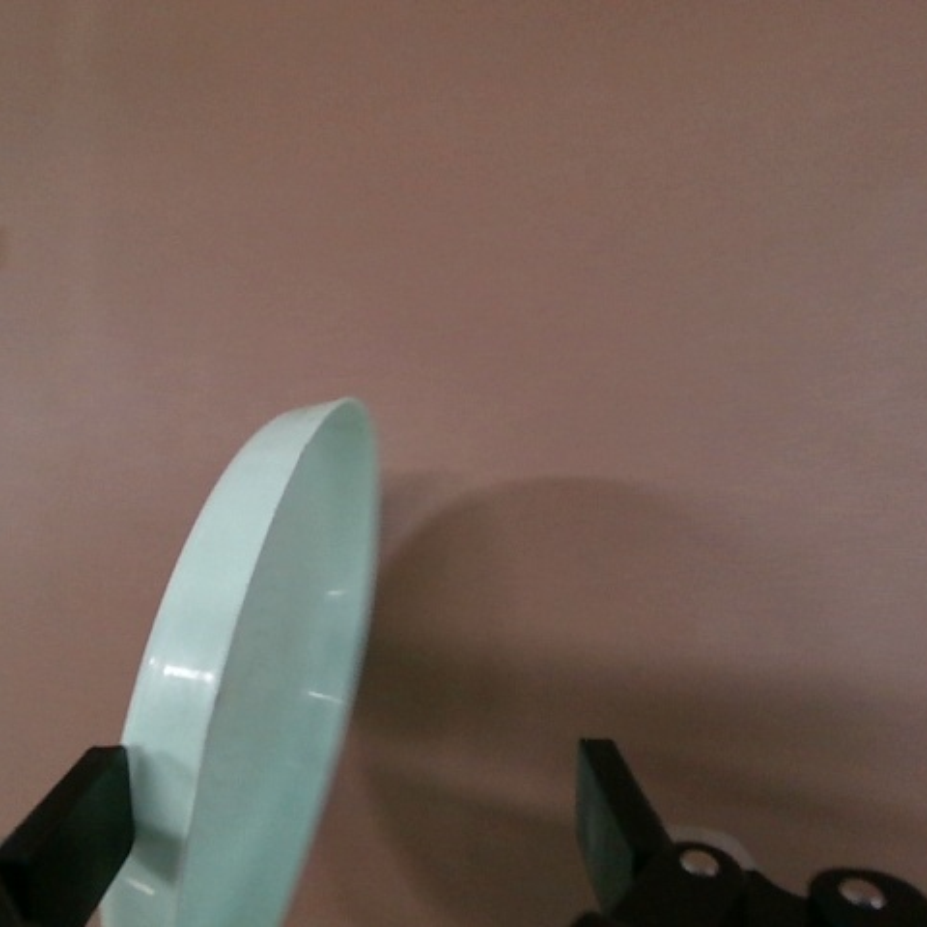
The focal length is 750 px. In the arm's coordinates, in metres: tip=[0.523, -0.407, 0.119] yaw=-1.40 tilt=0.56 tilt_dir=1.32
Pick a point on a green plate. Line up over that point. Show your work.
Green plate: pixel (255, 676)
Spot straight below the gripper: (543, 680)
Error right in the image ≈ -0.069 m
Error up in the image ≈ 0.008 m
Image right, in the arm's axes = (cos(yaw), sin(yaw)) = (cos(-1.40), sin(-1.40)) = (0.170, -0.985)
Image up, in the arm's axes = (-sin(yaw), cos(yaw)) = (0.985, 0.170)
Move = error right × image right + error up × image up = -0.069 × (0.170, -0.985) + 0.008 × (0.985, 0.170) = (-0.004, 0.069) m
Goal = tip + move = (0.523, -0.407) + (-0.004, 0.069) = (0.519, -0.338) m
Distance to move = √((-0.004)² + 0.069²) = 0.069 m
Already lined up (within 0.02 m)? 0.069 ≥ 0.02, so no
